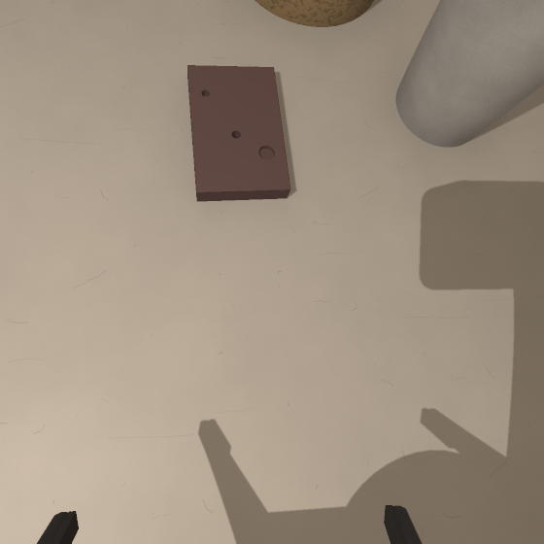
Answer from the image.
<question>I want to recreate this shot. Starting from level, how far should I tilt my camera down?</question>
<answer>Approximately 71 degrees.</answer>
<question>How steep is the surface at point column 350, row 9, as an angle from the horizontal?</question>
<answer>Approximately 84 degrees.</answer>
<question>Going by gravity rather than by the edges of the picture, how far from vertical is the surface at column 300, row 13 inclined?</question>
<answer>Approximately 6 degrees.</answer>
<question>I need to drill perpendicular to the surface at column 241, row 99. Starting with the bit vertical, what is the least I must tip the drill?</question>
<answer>Approximately 0 degrees.</answer>
